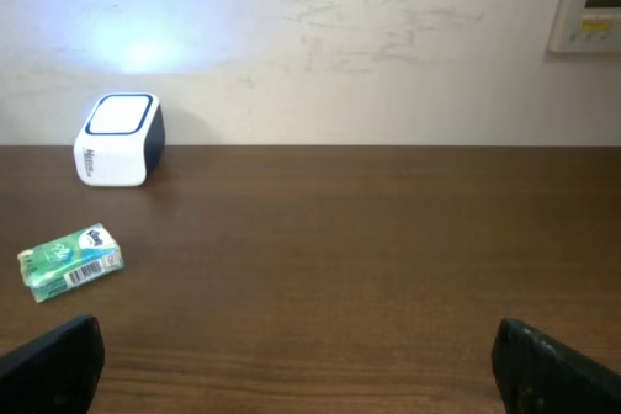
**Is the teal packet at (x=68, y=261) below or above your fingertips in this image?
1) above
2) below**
1

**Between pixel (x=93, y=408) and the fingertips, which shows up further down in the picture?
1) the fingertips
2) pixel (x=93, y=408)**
2

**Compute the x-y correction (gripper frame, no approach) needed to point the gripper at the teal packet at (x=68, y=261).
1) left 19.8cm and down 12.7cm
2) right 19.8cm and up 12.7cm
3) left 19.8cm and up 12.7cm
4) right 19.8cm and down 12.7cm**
1

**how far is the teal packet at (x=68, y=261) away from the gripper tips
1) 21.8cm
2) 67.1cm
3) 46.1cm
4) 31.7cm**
4

